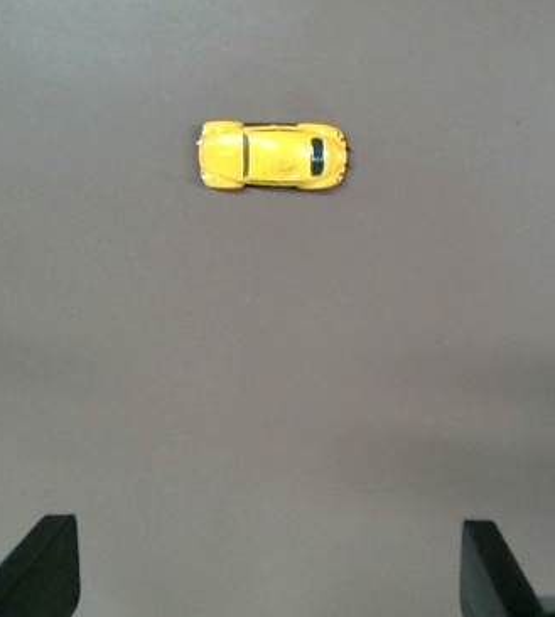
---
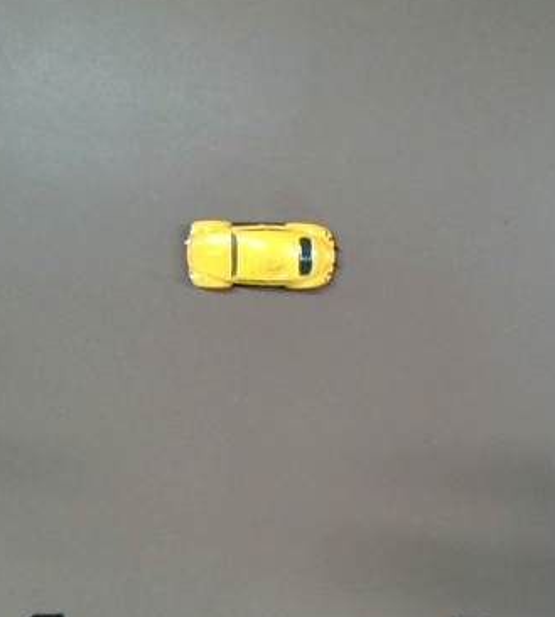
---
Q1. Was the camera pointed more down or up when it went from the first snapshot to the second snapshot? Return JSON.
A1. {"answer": "up"}

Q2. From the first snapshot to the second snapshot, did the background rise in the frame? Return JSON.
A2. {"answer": "no"}

